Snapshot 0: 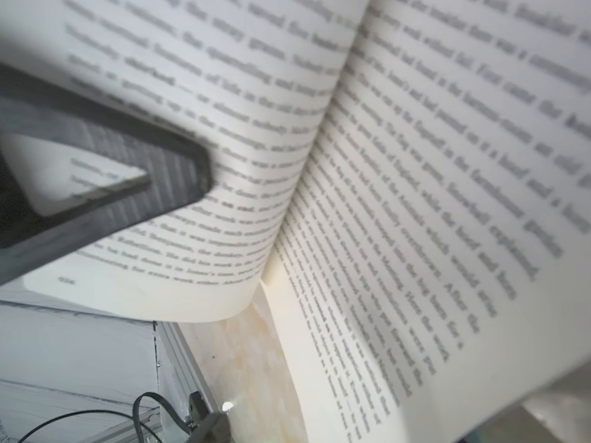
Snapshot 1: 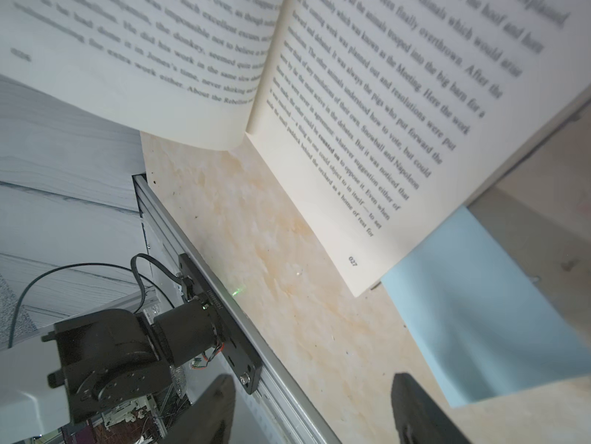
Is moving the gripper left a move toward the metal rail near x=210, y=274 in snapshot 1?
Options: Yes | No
Yes
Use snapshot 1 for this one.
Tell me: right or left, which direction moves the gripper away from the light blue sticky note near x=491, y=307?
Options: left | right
left
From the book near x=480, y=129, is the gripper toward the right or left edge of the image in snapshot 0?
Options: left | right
left
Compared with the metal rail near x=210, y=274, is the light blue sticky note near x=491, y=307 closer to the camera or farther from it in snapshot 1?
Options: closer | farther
closer
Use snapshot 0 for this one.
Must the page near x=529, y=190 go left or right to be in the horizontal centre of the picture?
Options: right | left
left
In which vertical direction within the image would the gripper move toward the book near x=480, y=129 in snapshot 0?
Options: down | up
up
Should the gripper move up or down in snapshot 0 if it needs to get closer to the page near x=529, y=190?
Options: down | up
up
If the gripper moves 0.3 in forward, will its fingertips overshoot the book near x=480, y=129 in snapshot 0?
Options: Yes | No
No
